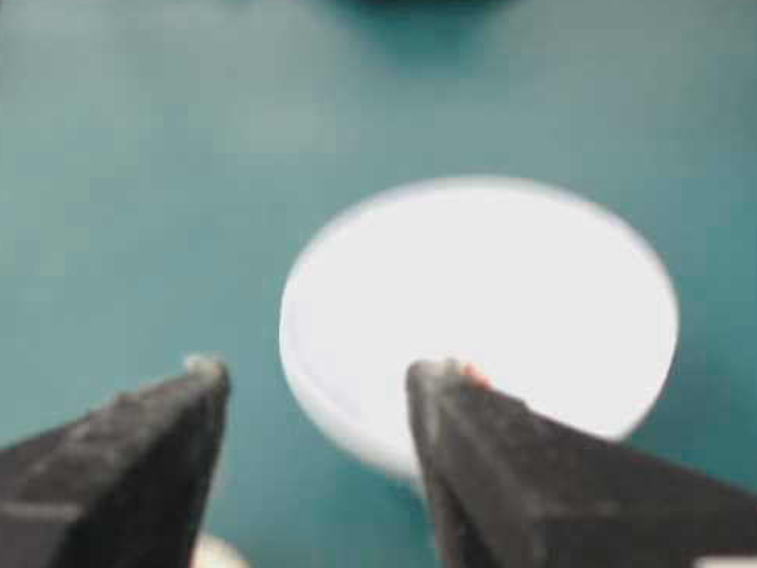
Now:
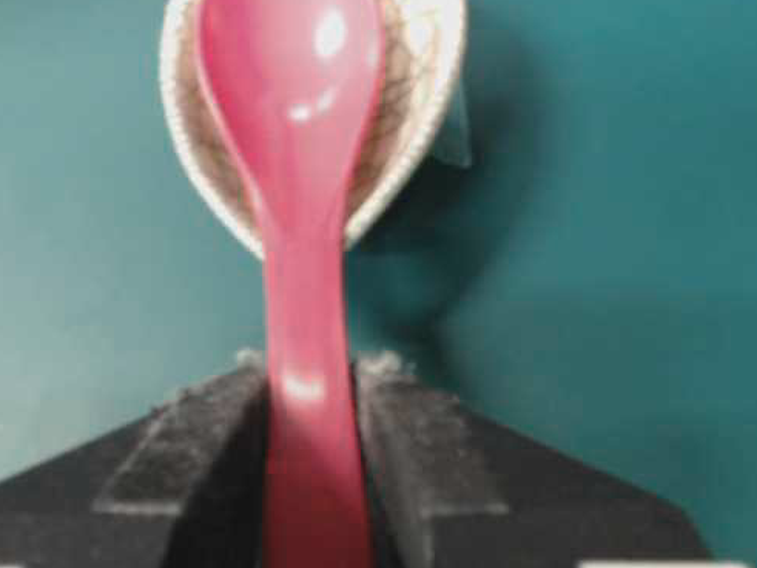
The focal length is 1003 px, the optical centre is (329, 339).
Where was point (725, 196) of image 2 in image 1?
out of view
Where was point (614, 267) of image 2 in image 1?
out of view
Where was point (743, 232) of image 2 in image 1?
out of view
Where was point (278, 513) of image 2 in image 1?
out of view
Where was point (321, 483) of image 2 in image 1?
out of view
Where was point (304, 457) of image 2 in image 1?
out of view
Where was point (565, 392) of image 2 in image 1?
out of view
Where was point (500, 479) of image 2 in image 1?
on the gripper
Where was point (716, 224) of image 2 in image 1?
out of view
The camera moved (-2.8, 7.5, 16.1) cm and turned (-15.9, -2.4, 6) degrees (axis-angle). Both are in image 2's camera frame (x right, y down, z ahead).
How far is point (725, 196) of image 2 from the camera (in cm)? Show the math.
Same point in image 1: out of view, so can't triangulate
Depth by eye ≈ 20.5 cm
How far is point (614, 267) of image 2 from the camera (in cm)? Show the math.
Same point in image 1: out of view, so can't triangulate
Depth by eye ≈ 20.3 cm
